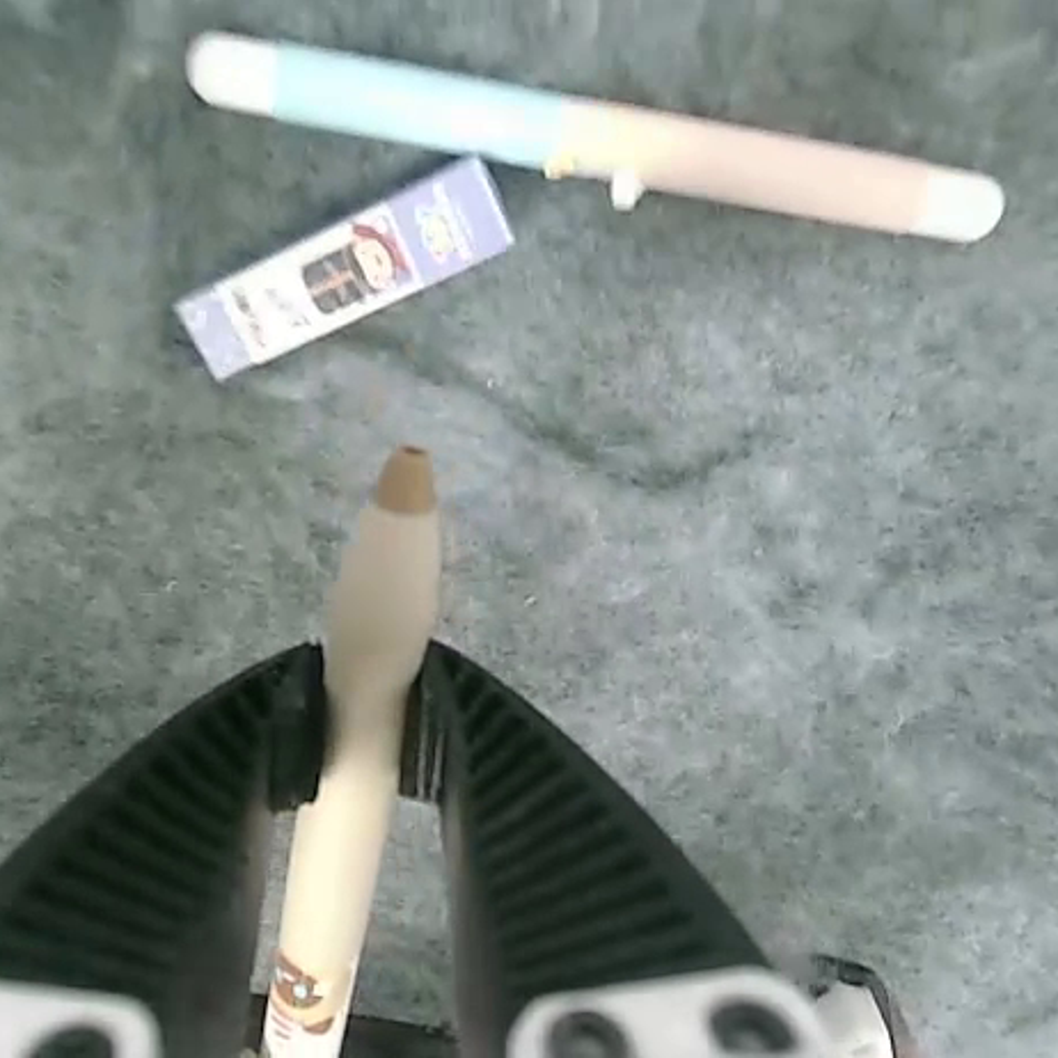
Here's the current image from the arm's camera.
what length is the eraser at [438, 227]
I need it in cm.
6 cm.
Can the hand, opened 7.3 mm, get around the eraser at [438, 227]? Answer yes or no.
No.
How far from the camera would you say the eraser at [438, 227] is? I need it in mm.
185 mm.
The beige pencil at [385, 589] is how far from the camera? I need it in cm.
12 cm.
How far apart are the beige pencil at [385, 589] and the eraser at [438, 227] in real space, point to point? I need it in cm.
9 cm.
